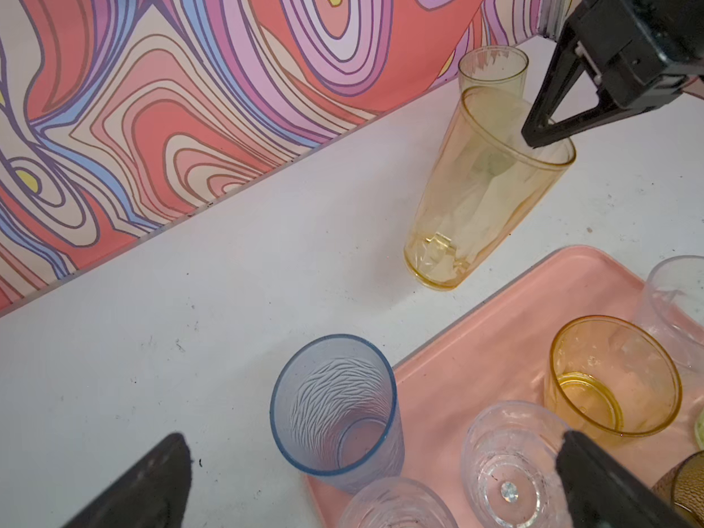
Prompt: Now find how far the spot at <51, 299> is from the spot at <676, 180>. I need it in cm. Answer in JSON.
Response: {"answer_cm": 85.7}

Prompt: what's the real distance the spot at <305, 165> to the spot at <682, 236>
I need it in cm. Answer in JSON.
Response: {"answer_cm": 52.0}

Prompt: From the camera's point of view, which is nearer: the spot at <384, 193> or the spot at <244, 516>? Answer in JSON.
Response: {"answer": "spot at <244, 516>"}

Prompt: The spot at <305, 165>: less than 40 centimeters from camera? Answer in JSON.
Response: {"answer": false}

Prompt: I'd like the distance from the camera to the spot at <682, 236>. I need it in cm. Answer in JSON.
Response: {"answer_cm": 41.1}

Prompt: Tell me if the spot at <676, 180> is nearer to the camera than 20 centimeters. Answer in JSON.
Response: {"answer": false}

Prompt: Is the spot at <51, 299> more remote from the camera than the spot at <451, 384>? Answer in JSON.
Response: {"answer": true}

